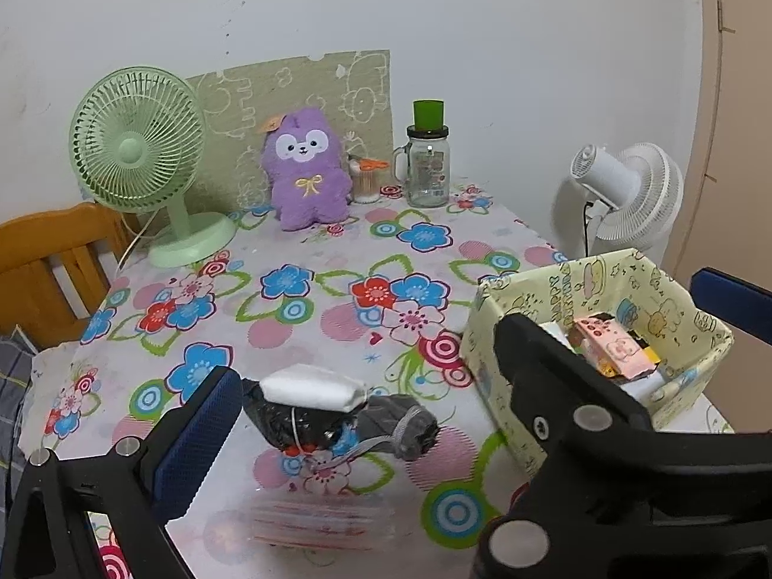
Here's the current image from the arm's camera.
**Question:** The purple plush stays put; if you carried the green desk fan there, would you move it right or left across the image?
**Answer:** right

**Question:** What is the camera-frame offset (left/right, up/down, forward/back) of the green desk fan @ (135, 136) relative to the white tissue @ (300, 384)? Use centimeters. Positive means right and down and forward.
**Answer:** -26.7, -25.1, 12.6

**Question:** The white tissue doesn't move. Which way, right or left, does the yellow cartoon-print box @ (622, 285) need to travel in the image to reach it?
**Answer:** left

